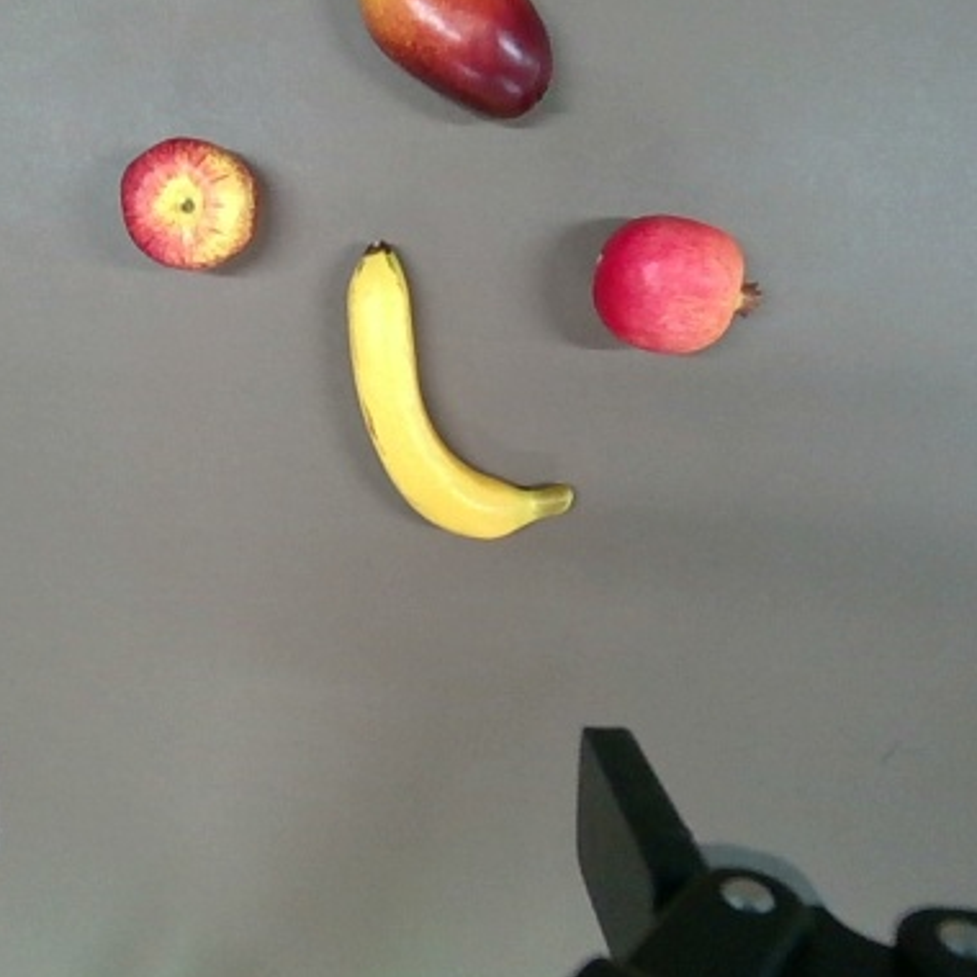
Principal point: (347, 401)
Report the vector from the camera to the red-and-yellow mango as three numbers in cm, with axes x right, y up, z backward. (5.6, 19.6, -51.0)
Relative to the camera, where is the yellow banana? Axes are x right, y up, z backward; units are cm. (4.0, -0.2, -57.1)
